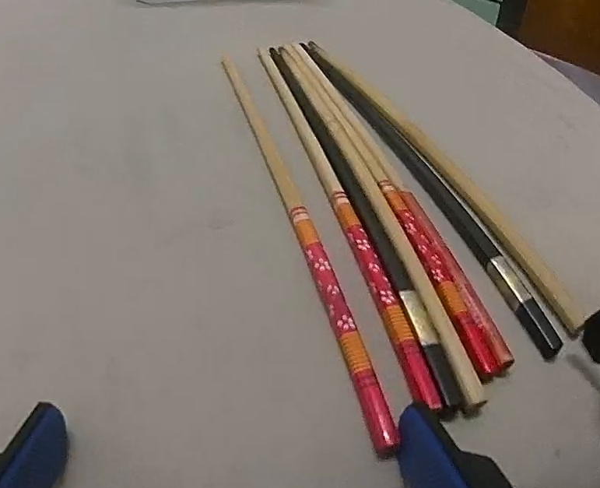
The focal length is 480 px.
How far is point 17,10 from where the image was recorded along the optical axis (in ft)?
1.170

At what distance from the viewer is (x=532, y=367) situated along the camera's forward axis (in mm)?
139

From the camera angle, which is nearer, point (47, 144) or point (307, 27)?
point (47, 144)

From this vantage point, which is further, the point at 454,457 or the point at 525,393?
the point at 525,393

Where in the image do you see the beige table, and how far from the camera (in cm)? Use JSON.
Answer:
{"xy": [73, 242], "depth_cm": 15.4}

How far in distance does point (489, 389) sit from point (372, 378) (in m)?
0.039

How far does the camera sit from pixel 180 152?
7.76 inches

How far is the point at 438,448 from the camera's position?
0.094 meters

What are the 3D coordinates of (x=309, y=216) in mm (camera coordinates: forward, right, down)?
(170, 3, -10)

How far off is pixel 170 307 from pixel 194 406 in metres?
0.034

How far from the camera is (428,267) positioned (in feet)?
0.529

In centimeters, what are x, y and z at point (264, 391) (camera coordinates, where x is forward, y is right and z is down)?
(12.3, -0.9, 3.9)

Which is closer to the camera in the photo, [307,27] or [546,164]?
[546,164]

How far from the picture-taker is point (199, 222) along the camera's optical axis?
16.7 cm

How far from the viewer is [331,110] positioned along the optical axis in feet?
0.759

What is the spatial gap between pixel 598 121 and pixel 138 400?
0.351 m

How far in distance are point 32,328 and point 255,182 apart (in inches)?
3.94

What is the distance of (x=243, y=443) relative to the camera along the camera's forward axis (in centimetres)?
11.2
